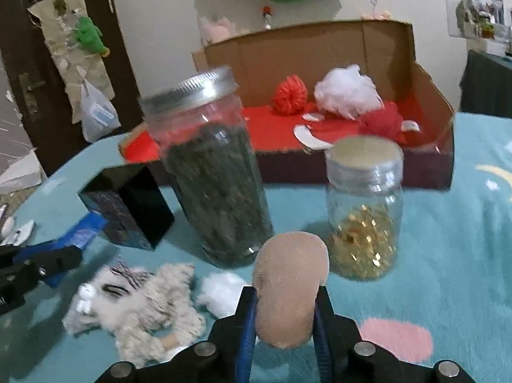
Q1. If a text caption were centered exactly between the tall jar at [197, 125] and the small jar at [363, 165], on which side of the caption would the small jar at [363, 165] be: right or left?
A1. right

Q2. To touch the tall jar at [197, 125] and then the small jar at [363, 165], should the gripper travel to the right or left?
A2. right

